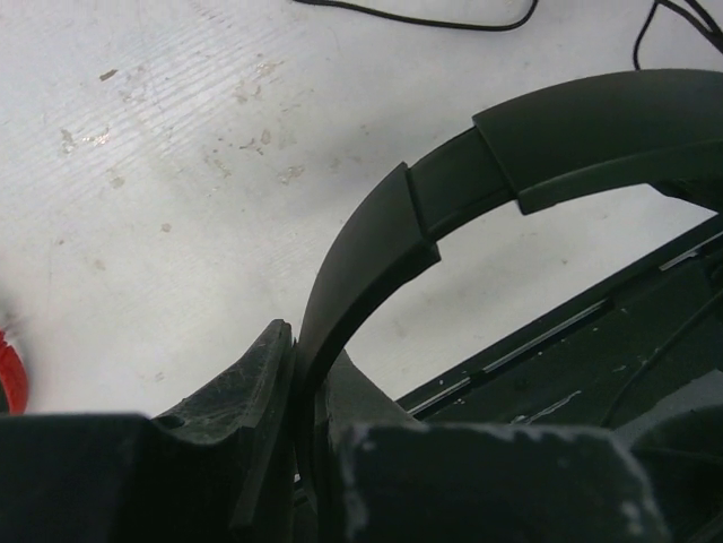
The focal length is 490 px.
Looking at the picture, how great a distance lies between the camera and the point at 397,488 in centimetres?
3.2

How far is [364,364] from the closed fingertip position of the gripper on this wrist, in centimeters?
29.4

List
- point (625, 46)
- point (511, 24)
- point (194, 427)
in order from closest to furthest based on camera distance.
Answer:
point (194, 427)
point (511, 24)
point (625, 46)

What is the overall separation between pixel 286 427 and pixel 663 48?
44.9 centimetres

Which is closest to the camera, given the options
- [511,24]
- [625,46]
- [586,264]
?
[511,24]

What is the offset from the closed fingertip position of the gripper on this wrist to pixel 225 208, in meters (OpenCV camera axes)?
(-0.085, -0.066, 0.214)

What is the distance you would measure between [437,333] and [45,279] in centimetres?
32.1

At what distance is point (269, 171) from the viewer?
36.1 cm

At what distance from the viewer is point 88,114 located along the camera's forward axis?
1.048ft

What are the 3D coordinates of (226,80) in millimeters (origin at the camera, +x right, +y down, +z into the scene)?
(-94, -133, 335)

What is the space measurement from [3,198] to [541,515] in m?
0.398

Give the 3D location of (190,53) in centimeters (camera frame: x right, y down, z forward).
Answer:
(-11.7, -14.8, 32.4)

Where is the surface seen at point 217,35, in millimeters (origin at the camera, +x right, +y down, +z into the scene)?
(-98, -160, 325)

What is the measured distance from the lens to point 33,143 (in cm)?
31.6

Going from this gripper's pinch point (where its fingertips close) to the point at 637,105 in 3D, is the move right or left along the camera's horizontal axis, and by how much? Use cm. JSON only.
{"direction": "right", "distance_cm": 5.6}

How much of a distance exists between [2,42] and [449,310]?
1.256 ft

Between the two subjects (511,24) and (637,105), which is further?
(511,24)

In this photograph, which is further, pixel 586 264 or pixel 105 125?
pixel 586 264

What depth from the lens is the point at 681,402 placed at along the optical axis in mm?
530

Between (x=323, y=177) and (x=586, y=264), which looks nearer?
(x=323, y=177)

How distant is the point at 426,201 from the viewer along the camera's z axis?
78 mm

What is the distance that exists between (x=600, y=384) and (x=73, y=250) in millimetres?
488

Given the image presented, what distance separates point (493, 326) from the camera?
1.483 ft

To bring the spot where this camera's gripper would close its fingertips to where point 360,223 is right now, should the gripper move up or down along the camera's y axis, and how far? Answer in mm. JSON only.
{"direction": "up", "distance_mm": 27}

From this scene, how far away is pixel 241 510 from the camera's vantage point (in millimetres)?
58

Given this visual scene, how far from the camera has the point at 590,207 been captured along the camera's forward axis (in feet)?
1.428
